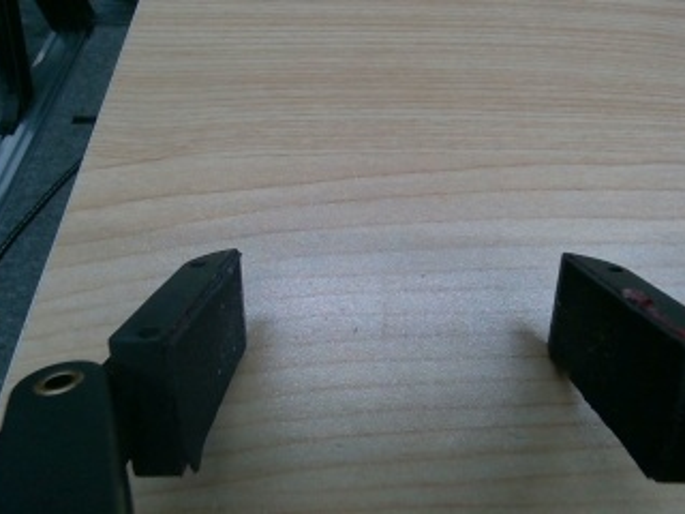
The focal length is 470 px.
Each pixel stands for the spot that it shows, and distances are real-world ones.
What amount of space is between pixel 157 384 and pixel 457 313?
68 millimetres

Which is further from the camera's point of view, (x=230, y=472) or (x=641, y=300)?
(x=230, y=472)

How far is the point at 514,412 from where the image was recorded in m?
0.097

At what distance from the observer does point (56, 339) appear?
10.6cm

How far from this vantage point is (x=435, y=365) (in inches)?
4.01

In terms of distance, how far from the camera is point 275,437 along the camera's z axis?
0.313ft

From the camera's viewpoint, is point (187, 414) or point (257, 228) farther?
point (257, 228)

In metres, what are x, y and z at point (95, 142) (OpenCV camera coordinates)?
(-0.071, -0.033, 0.134)

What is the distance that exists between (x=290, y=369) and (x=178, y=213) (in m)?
0.052

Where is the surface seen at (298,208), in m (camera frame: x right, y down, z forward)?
(-0.011, -0.013, 0.123)

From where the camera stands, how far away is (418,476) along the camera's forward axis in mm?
91

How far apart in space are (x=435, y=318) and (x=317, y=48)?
10.0 centimetres

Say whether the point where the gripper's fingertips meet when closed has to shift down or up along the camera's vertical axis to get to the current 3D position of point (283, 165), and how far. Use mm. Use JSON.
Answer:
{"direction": "up", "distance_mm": 33}

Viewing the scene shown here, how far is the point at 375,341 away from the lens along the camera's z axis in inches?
4.13

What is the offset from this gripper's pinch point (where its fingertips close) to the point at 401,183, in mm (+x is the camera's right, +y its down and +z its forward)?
(4, -28, 13)

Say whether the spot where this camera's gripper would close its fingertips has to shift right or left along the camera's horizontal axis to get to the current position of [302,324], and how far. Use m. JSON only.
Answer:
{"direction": "left", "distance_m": 0.021}

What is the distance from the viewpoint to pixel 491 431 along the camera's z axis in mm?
95

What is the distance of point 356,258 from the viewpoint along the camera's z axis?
0.115 meters

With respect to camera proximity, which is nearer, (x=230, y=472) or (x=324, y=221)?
(x=230, y=472)

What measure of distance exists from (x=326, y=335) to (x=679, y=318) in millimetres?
67

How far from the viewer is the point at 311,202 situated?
0.405 feet

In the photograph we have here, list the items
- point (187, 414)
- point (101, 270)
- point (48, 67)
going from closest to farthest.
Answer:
point (187, 414), point (101, 270), point (48, 67)

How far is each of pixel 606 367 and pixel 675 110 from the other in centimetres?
10.6

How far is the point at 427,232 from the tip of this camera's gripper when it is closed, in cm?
1.8

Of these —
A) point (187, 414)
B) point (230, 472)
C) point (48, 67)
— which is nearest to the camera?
point (187, 414)

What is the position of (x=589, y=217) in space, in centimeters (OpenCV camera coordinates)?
(6.5, -1.0, 12.0)

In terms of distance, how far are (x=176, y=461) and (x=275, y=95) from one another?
11.0 cm
